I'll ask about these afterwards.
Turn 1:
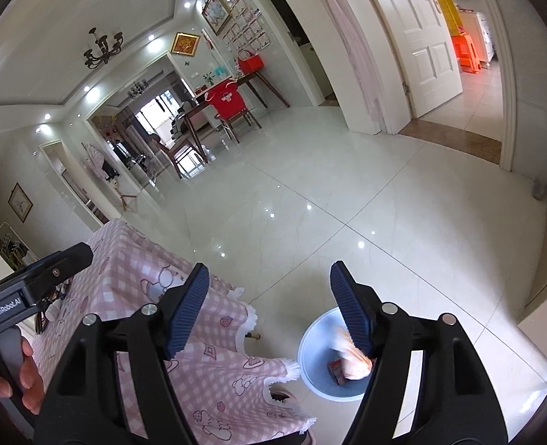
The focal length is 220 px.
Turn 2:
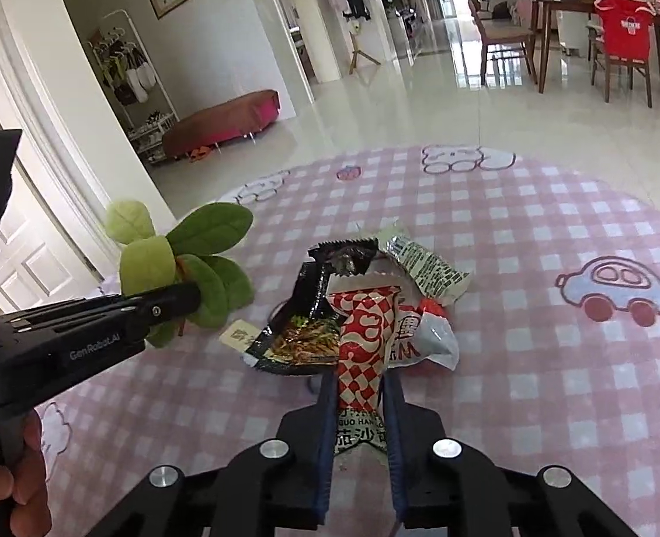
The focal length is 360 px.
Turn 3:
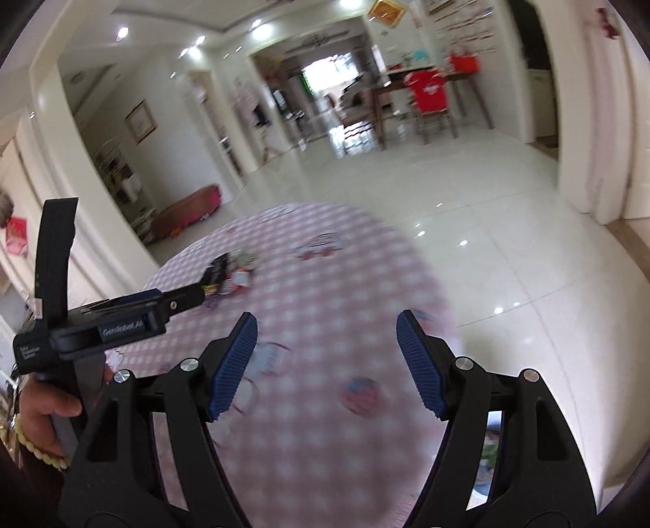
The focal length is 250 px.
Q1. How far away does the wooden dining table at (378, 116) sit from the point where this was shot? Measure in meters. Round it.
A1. The distance from the camera to the wooden dining table at (378, 116) is 2.5 m.

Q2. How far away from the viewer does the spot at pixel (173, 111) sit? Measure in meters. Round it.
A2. The distance from the camera to the spot at pixel (173, 111) is 2.2 m.

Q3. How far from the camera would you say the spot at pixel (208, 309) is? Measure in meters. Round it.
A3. The spot at pixel (208, 309) lies at roughly 0.3 m from the camera.

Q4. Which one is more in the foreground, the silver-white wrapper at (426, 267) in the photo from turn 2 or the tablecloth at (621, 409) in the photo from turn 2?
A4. The silver-white wrapper at (426, 267) in the photo from turn 2 and the tablecloth at (621, 409) in the photo from turn 2 differ in depth, and the closer of them is the tablecloth.

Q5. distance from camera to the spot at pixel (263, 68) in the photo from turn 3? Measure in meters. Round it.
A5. Looking through the camera, the spot at pixel (263, 68) in the photo from turn 3 is about 3.5 m away.

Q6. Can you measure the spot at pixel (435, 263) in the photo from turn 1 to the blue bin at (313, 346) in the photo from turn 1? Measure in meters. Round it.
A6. A string stretched from the spot at pixel (435, 263) in the photo from turn 1 to the blue bin at (313, 346) in the photo from turn 1 would measure 0.6 m.

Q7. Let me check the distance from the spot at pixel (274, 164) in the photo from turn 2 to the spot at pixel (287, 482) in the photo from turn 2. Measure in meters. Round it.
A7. The vector from the spot at pixel (274, 164) in the photo from turn 2 to the spot at pixel (287, 482) in the photo from turn 2 has a length of 2.4 m.

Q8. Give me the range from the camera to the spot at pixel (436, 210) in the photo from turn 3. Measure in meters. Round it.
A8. The camera is separated from the spot at pixel (436, 210) in the photo from turn 3 by 1.5 m.

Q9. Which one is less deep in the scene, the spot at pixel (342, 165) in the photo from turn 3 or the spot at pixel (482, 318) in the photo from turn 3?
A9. Between the spot at pixel (342, 165) in the photo from turn 3 and the spot at pixel (482, 318) in the photo from turn 3, the one closer to the camera is the spot at pixel (482, 318) in the photo from turn 3.

